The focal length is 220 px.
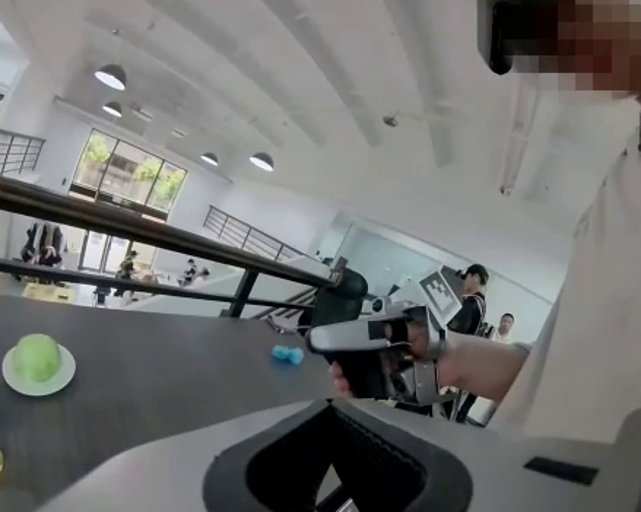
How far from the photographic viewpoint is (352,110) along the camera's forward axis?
10.735 ft

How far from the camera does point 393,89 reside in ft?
8.461

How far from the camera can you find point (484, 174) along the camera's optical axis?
2906 millimetres

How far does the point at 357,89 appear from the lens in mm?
2922

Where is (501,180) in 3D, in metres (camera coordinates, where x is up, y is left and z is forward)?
(1.149, -2.484, 2.512)

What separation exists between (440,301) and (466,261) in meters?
3.600

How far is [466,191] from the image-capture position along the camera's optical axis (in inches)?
122.84

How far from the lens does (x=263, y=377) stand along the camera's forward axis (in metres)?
0.591

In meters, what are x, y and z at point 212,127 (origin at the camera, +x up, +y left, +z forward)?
(3.313, 2.715, 5.043)

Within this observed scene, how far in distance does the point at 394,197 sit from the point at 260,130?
3347 millimetres

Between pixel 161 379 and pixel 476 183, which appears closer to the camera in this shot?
pixel 161 379

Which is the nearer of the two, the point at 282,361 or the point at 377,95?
the point at 282,361

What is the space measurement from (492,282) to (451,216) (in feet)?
3.939

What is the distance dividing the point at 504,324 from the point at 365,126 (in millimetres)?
3773

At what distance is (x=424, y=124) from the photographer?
284.2cm

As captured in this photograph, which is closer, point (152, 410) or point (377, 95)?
point (152, 410)

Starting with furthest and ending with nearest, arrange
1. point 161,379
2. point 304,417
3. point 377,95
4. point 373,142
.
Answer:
point 373,142
point 377,95
point 161,379
point 304,417

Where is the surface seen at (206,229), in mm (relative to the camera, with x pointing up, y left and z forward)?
(835, 3340, 6186)

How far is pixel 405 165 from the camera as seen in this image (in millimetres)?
3808

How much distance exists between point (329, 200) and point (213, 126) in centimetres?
356.5

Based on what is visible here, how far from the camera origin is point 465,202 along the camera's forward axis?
311.2 centimetres

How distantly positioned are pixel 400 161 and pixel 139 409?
177.61 inches

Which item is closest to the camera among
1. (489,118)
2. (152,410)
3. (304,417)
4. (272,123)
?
(304,417)
